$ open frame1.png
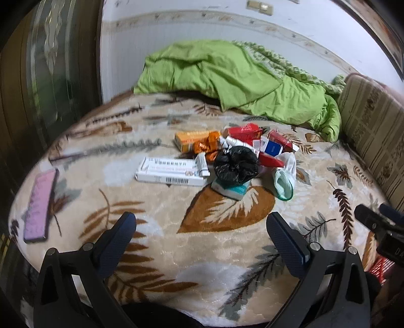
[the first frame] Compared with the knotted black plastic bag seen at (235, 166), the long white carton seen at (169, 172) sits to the left in the photo.
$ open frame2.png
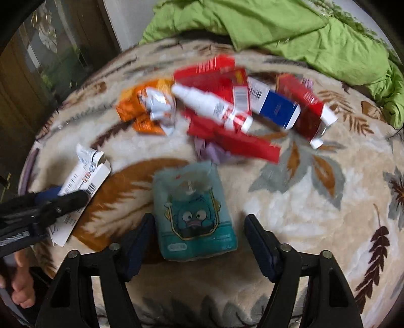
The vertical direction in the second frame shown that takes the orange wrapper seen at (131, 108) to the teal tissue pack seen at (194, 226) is down.
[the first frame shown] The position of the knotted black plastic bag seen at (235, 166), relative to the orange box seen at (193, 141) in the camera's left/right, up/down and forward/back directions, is 69 mm to the right, 54 mm down and 95 mm back.
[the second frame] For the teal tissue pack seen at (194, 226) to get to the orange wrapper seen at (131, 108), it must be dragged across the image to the left.
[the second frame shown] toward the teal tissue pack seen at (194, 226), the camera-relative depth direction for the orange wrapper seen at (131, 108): closer
